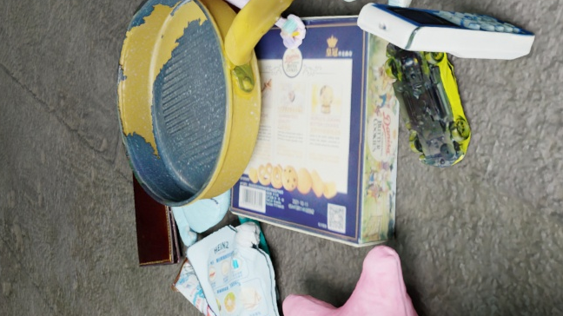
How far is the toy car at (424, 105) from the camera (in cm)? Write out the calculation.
Endpoints: (415, 51), (448, 166)
True size ≈ 8.9 cm
Size in the image = √((448 − 415)² + (166 − 51)²) = 120 px
Focal length ≈ 800 px
Depth = focal length × true size ÷ size in the image = 800 × 8.9 ÷ 120 = 59.3 cm
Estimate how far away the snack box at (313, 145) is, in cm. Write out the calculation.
Endpoints: (334, 15), (335, 241)
True size ≈ 19.6 cm
Size in the image = √((335 − 334)² + (241 − 15)²) = 226 px
Depth = focal length × true size ÷ size in the image = 800 × 19.6 ÷ 226 = 69.4 cm
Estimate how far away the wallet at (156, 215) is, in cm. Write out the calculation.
Endpoints: (133, 175), (140, 265)
True size ≈ 10.5 cm
Size in the image = √((140 − 133)² + (265 − 175)²) = 90 px
Depth = focal length × true size ÷ size in the image = 800 × 10.5 ÷ 90 = 93.3 cm
